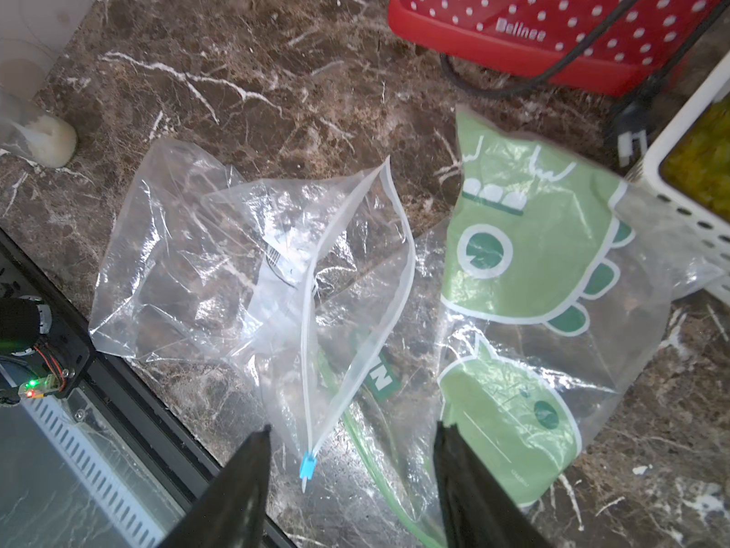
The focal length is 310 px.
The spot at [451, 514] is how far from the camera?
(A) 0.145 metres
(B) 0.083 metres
(B) 0.083 metres

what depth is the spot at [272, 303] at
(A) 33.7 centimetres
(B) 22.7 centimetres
(A) 33.7 centimetres

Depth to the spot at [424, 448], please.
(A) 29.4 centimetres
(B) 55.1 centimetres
(A) 29.4 centimetres

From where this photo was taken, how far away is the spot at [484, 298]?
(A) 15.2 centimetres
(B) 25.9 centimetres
(B) 25.9 centimetres

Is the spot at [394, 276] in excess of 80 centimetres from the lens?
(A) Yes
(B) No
(B) No

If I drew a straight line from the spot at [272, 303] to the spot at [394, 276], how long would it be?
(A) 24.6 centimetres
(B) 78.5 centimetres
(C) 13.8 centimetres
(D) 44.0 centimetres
(C) 13.8 centimetres

